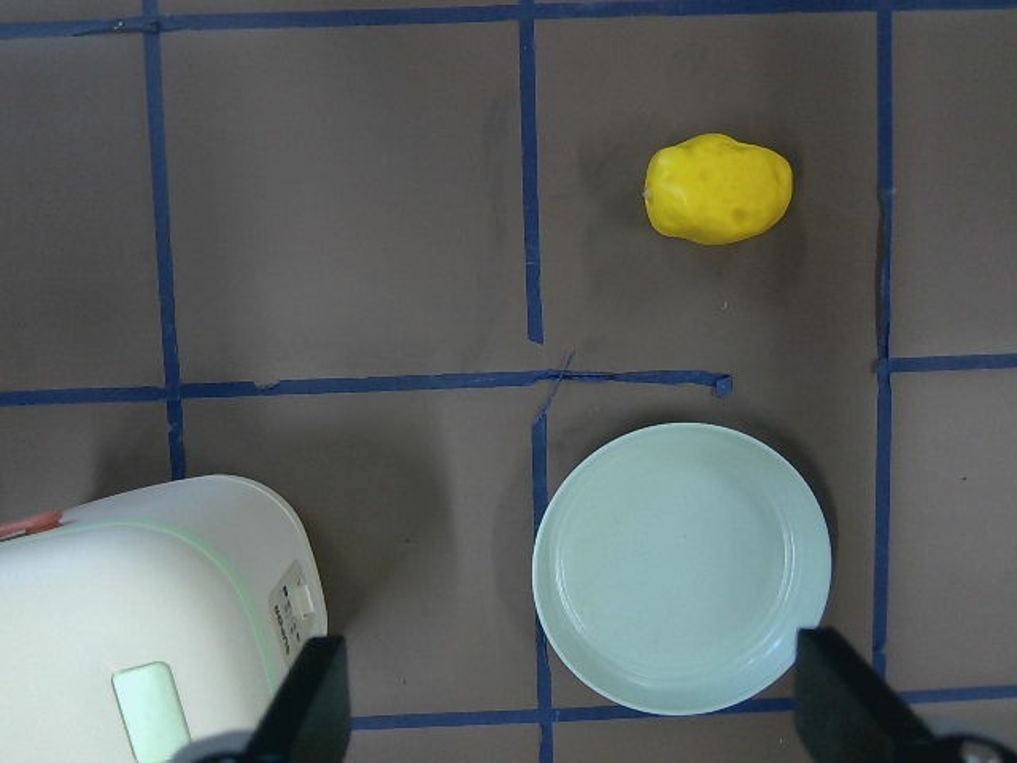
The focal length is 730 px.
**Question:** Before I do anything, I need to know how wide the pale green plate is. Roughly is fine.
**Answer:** Roughly 0.20m.

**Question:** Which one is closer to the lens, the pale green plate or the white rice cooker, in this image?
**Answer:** The white rice cooker.

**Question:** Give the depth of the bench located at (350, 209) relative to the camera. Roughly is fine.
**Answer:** Roughly 0.48m.

